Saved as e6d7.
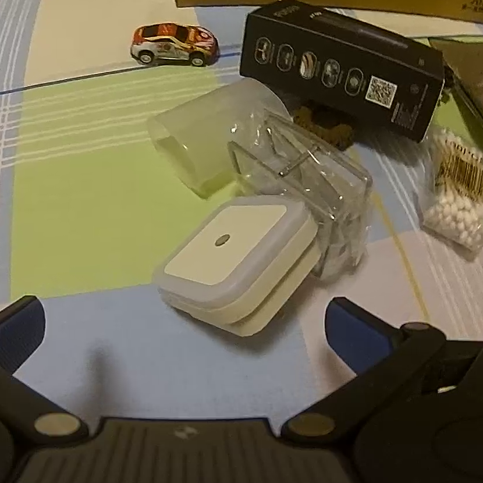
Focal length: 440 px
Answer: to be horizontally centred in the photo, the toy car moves right.
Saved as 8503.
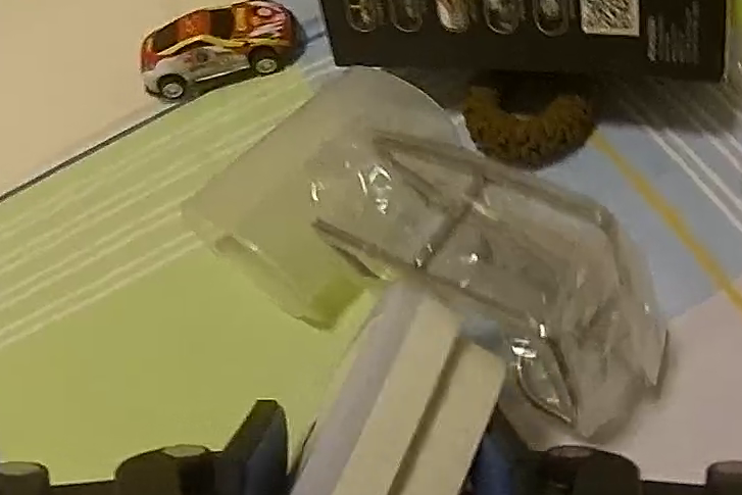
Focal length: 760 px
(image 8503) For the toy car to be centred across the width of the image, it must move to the right.
